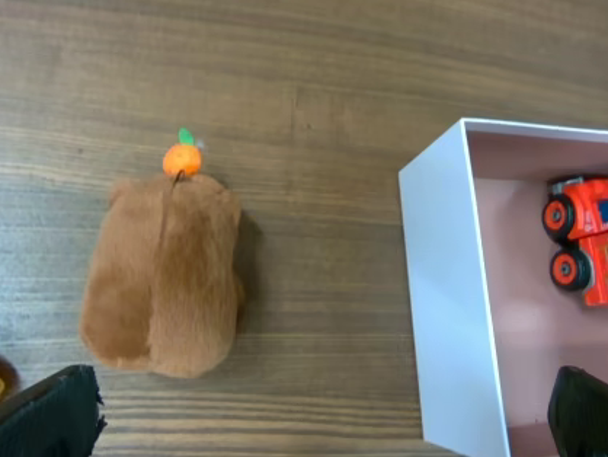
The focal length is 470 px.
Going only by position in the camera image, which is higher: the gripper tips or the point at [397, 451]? the gripper tips
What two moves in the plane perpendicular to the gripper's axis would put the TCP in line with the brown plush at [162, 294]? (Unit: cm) left by 7.3 cm / down by 5.0 cm
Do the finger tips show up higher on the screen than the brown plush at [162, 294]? no
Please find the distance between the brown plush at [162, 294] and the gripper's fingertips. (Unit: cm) 13.8 cm
